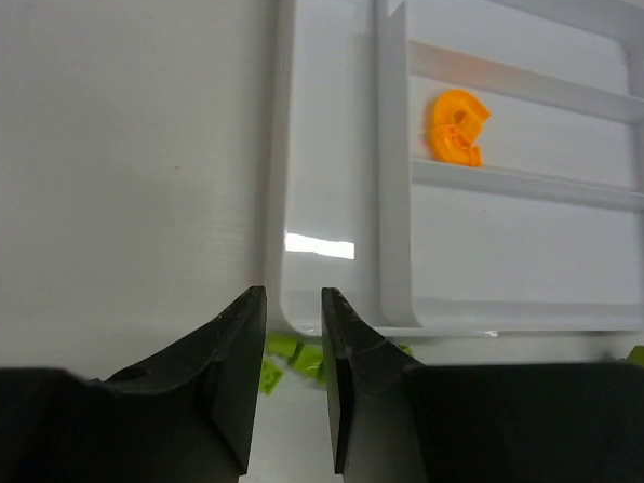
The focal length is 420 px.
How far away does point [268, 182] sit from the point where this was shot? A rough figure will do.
Roughly 259 millimeters.

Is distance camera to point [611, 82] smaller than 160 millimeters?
No.

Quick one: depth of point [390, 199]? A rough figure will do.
Roughly 266 millimeters.

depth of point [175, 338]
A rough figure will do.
Roughly 229 millimeters.

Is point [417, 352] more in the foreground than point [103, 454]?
No.

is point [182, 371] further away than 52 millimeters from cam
Yes.

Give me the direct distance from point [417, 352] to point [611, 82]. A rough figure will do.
Roughly 306 millimeters.

